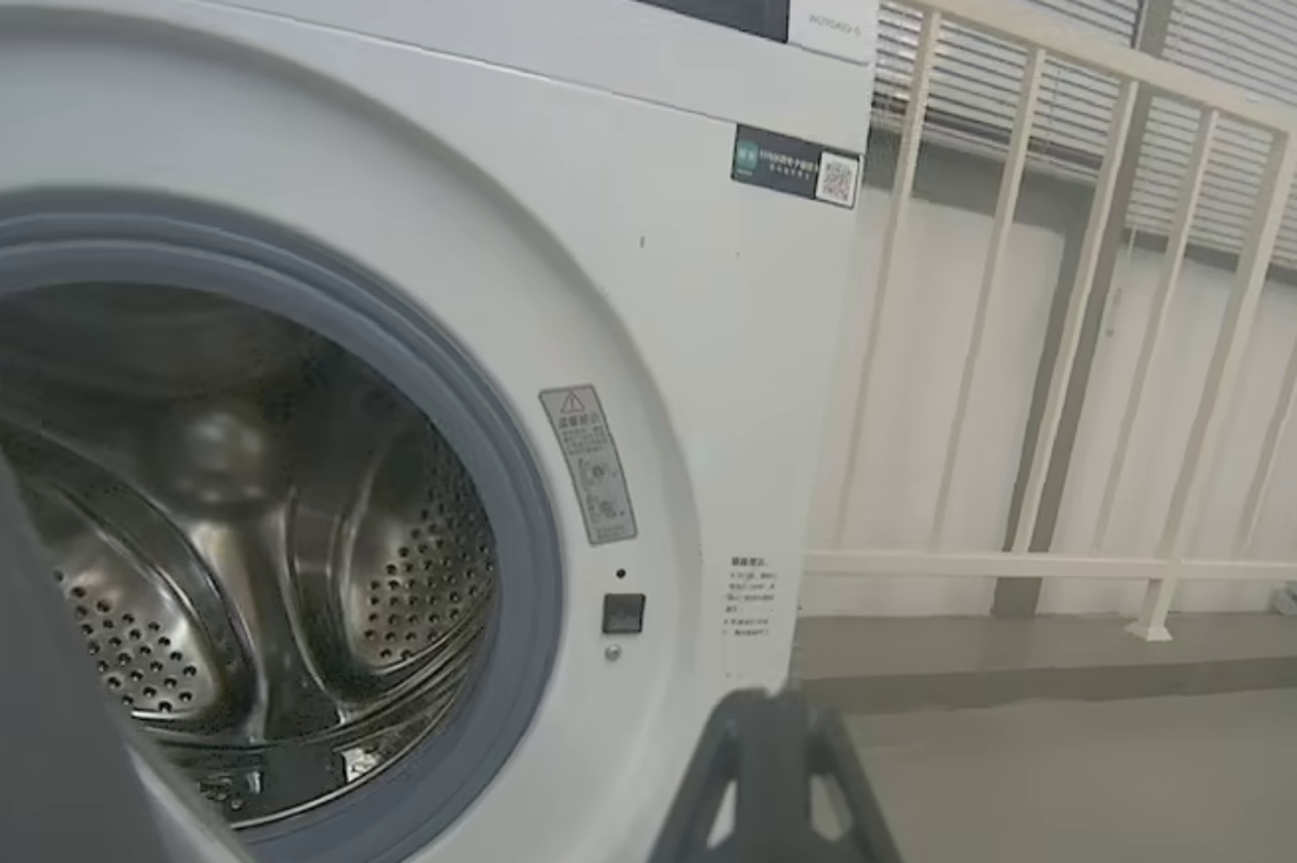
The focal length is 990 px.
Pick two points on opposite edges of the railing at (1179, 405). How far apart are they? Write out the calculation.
Real span ≈ 74.0 cm
Edge pixels: (1112, 580), (1294, 109)
Apparent span = √((1294 − 1112)² + (580 − 109)²) = 505 px
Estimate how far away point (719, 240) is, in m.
0.442
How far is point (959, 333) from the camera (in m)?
1.509
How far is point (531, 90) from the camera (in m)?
0.390
